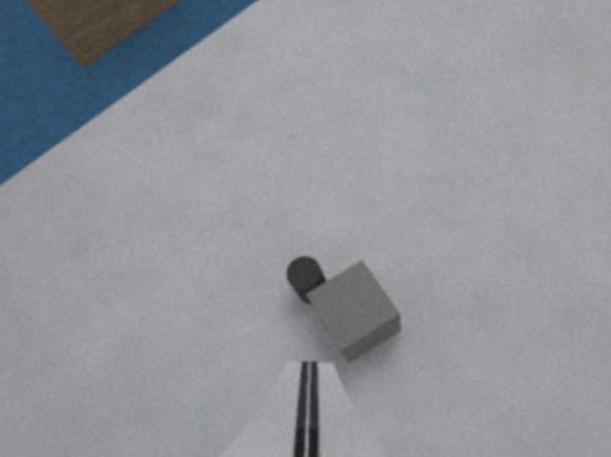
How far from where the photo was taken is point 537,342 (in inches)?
12.19

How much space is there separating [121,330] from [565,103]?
0.437m

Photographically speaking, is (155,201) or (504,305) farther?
(155,201)

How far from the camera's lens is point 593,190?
35.1 cm

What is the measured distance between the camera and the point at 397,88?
0.438m

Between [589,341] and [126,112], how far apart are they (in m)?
0.492

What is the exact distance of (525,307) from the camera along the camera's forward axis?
0.322m

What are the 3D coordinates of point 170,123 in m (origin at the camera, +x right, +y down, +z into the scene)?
(-0.146, -0.113, 0.480)

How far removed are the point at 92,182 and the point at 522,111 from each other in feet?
1.404

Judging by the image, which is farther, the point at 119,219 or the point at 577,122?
the point at 119,219

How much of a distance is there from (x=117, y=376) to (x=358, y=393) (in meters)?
0.198

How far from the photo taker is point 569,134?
377 mm

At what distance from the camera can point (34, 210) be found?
18.27 inches

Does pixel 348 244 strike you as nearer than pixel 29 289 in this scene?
Yes

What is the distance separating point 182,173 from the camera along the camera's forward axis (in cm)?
44.5

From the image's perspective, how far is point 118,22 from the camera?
204.5cm

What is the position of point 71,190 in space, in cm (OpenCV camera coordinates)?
(-24.6, -4.0, 46.6)
